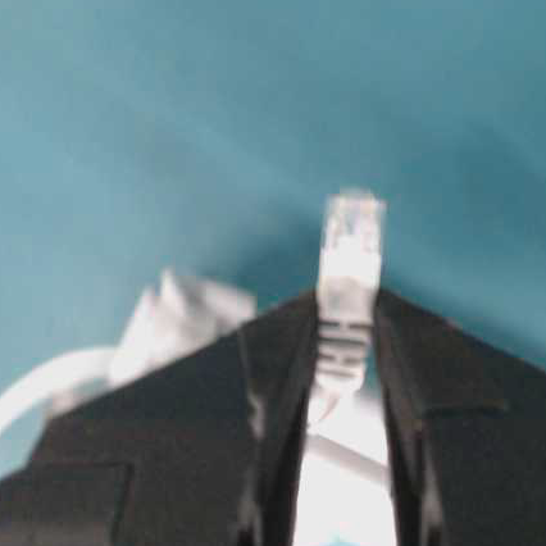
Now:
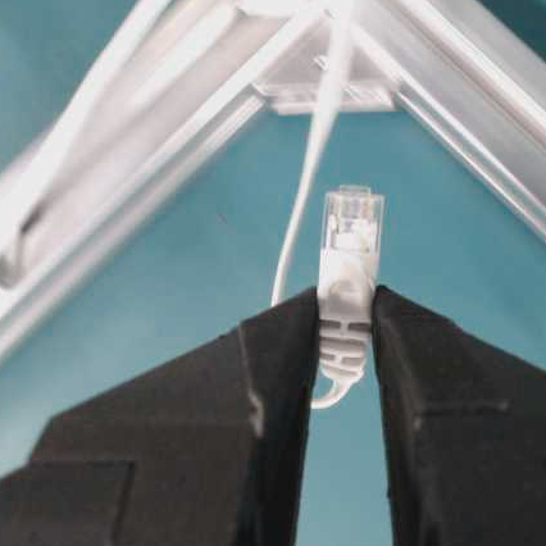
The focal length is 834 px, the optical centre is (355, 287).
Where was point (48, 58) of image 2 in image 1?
out of view
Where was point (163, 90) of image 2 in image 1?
out of view
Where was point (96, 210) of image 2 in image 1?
out of view
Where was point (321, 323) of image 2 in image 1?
moved
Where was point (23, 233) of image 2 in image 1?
out of view
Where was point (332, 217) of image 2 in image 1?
moved
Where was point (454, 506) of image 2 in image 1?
on the gripper
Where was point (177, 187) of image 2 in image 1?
out of view
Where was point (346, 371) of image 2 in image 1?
moved
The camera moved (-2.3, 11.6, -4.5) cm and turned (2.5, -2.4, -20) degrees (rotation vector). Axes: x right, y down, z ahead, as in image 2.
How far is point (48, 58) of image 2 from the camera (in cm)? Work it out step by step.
In image 1: out of view, so can't triangulate
Estimated depth: about 26.6 cm
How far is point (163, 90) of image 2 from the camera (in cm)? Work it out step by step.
In image 1: out of view, so can't triangulate
Estimated depth: about 23.8 cm
